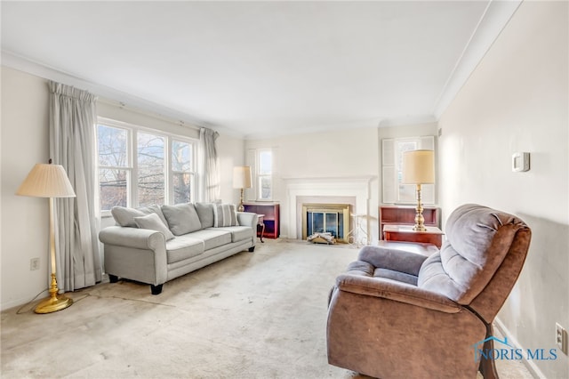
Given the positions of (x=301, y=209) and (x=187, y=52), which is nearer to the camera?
(x=187, y=52)

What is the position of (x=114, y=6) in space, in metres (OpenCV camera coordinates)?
(-1.17, -1.26, 1.78)

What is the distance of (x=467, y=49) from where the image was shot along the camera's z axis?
2350mm

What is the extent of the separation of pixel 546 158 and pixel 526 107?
1.25 ft

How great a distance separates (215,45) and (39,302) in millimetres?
2996

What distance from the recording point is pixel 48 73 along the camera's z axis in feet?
8.78

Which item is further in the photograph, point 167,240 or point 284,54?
point 167,240

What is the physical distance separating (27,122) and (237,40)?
7.52 ft

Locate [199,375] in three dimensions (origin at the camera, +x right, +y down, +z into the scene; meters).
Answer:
(-0.51, 1.11, 1.54)

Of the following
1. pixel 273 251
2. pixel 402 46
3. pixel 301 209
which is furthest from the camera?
pixel 301 209

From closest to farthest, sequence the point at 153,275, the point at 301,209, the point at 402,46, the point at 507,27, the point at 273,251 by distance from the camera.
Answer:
the point at 507,27 → the point at 402,46 → the point at 153,275 → the point at 273,251 → the point at 301,209

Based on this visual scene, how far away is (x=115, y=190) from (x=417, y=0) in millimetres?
3880

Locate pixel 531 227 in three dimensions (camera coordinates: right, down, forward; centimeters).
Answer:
(148, 23, 155)

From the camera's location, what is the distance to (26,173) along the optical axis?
2.57 metres

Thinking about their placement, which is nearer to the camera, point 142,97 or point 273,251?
point 142,97

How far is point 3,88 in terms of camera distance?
2.41 m

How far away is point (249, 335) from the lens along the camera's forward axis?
1956mm

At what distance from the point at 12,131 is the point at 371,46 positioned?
3.45 metres

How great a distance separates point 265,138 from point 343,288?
16.1 feet

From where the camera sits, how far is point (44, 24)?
6.46 ft

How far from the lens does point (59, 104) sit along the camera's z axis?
2.76m

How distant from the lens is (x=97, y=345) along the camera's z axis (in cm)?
184

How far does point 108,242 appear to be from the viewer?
2977 mm
